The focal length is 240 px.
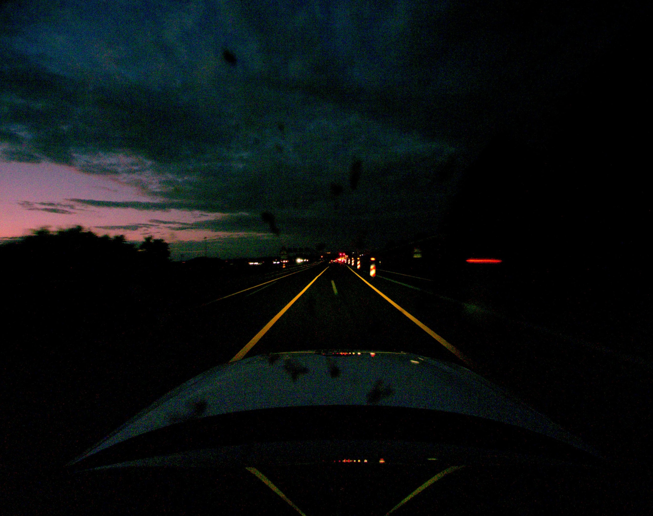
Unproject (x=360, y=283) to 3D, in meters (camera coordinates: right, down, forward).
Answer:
(1.68, 1.55, 14.12)

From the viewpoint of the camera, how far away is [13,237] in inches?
1104

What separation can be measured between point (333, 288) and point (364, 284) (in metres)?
2.25

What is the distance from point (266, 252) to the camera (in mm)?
27351

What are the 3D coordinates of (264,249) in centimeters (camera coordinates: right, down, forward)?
(-742, -83, 2724)

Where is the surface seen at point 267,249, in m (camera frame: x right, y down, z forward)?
(-7.07, -0.83, 27.38)

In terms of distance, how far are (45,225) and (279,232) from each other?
3963cm

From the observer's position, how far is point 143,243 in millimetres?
56950

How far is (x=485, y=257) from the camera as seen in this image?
19.3 metres

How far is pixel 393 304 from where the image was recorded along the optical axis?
25.7 feet

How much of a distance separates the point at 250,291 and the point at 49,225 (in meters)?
48.7

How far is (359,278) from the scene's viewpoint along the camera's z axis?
59.8 ft

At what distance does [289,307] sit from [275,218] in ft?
69.9

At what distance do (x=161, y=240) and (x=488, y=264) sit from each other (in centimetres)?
6459

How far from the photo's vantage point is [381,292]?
10.4 m

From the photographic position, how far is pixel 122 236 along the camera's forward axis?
55.7 meters

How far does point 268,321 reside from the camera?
19.6ft

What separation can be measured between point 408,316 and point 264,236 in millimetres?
23132
